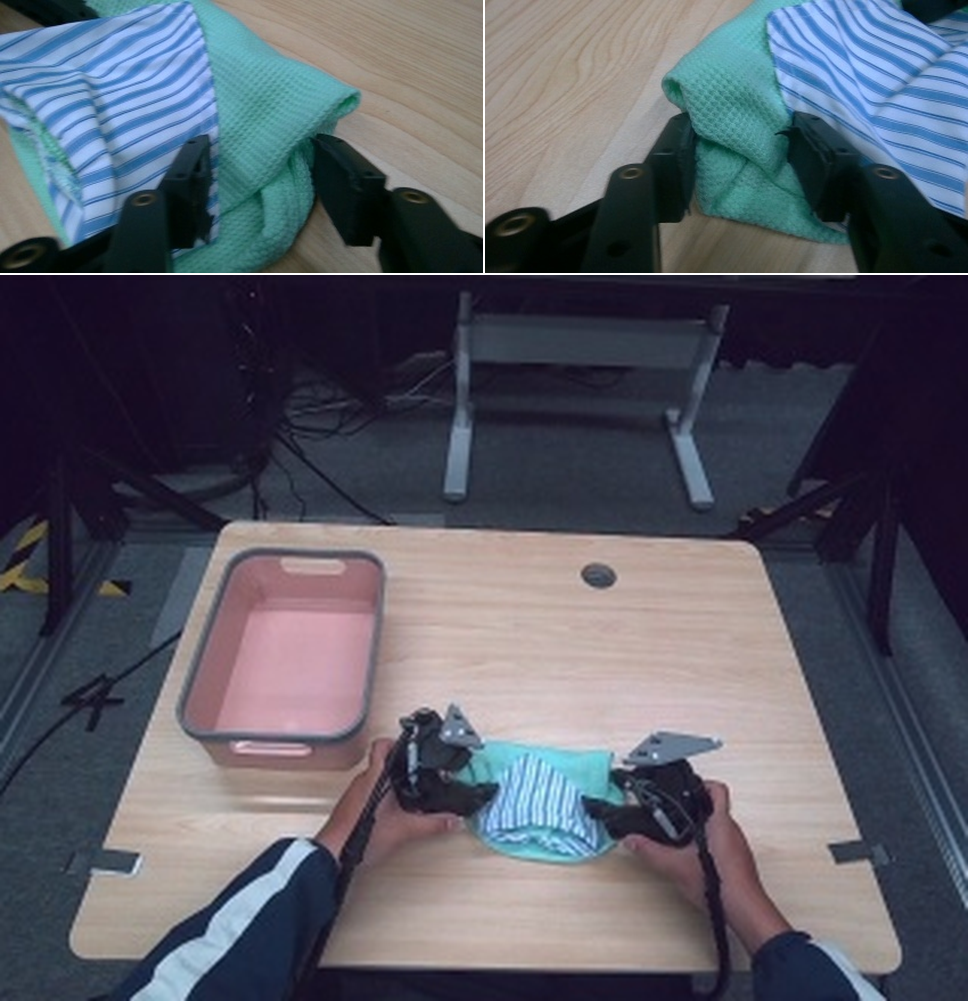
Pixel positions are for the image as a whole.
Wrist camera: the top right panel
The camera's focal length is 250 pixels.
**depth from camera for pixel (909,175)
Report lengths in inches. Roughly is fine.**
4

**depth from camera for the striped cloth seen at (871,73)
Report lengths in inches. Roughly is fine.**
4

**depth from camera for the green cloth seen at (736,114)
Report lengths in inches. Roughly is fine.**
4

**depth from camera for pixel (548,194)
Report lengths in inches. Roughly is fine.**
4

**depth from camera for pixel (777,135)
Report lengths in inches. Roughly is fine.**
4

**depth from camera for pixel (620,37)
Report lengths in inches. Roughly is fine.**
5

